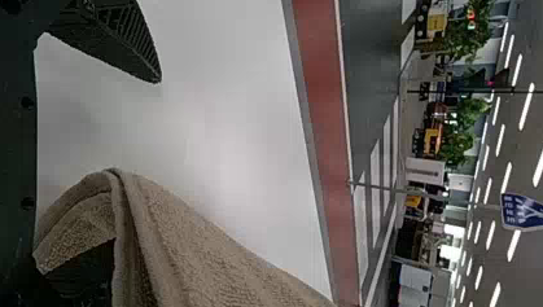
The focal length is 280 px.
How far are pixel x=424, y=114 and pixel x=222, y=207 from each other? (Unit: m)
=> roughly 10.181 metres
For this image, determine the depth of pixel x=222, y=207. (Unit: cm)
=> roughly 31.6 centimetres
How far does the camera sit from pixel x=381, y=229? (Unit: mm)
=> roughly 6022 millimetres
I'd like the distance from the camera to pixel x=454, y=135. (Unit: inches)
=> roughly 364.8 inches
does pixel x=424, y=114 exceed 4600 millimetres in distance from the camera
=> yes
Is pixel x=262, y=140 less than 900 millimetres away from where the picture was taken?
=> yes
